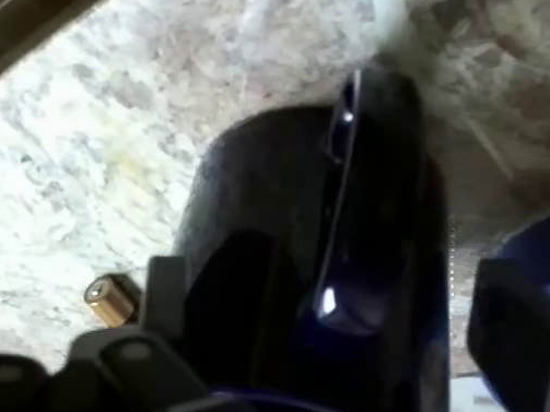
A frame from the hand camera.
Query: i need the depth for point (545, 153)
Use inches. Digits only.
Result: 9.4
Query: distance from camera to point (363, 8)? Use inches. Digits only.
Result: 8.3
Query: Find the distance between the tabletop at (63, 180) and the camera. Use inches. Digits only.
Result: 10.9
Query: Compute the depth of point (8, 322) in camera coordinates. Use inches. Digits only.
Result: 13.8
